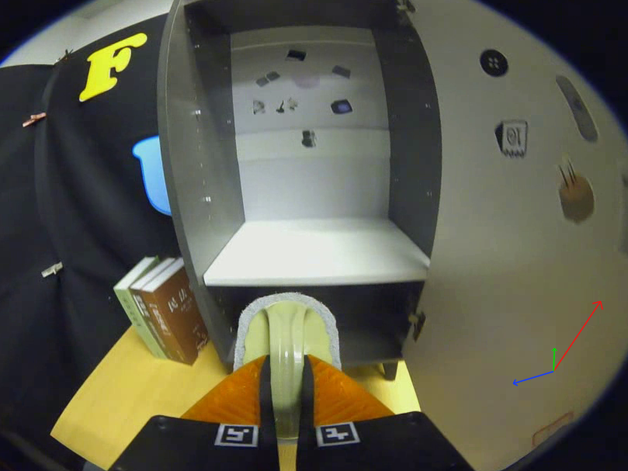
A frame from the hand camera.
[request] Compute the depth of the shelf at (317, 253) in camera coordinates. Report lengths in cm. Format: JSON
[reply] {"value_cm": 41}
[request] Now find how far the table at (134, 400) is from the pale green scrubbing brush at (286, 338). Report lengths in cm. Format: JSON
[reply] {"value_cm": 55}
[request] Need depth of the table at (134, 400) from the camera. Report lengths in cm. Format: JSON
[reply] {"value_cm": 34}
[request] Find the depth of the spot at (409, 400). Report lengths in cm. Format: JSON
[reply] {"value_cm": 38}
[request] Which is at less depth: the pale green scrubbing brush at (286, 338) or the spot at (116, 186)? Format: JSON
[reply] {"value": "pale green scrubbing brush at (286, 338)"}
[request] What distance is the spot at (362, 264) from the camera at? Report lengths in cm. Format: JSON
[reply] {"value_cm": 37}
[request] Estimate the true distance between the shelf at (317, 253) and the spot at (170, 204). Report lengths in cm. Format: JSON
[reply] {"value_cm": 24}
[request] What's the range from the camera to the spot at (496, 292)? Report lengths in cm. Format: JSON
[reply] {"value_cm": 19}
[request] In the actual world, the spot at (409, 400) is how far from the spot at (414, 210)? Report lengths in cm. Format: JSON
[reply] {"value_cm": 43}
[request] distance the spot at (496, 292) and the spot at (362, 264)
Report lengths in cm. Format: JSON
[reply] {"value_cm": 21}
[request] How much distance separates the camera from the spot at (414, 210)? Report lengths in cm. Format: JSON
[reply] {"value_cm": 44}
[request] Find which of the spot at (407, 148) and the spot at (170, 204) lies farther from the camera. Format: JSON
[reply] {"value": "spot at (407, 148)"}
